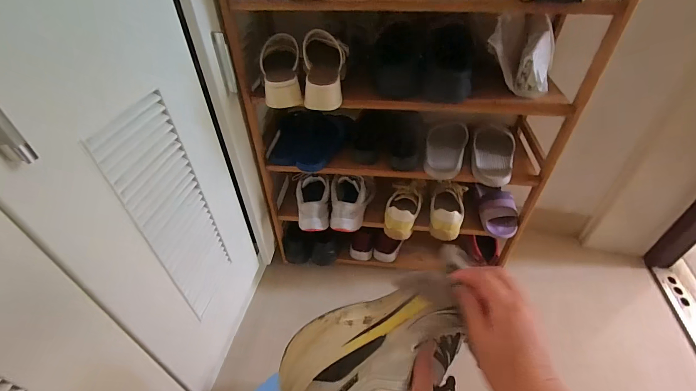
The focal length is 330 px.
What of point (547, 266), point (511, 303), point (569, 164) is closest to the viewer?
point (511, 303)

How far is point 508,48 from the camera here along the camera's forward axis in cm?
69.8

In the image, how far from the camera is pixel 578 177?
1.039 meters

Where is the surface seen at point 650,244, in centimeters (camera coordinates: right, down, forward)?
(96.6, 15.7, 105.3)

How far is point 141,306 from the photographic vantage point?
528 millimetres

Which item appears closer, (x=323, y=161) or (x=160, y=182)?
(x=160, y=182)

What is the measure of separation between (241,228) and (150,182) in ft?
1.135

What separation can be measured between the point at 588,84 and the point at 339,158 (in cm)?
52.8

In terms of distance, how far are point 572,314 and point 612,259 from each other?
249 millimetres

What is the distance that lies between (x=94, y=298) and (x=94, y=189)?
0.488 ft

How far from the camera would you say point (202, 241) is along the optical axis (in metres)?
0.677

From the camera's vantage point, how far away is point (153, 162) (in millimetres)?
519

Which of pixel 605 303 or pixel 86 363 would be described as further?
pixel 605 303

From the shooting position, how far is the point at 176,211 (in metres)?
0.587

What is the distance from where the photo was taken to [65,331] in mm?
407

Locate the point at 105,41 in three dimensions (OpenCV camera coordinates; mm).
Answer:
(-315, -201, 429)

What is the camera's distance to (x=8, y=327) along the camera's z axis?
13.55 inches

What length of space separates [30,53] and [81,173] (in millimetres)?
135

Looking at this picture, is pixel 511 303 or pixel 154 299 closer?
pixel 511 303

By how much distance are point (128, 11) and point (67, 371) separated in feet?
1.597

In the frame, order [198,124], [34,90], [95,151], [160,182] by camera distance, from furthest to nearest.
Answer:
[198,124] → [160,182] → [95,151] → [34,90]

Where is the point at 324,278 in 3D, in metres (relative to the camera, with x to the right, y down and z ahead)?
(-0.075, 0.264, 1.053)

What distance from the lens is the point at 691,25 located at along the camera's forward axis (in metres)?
0.695
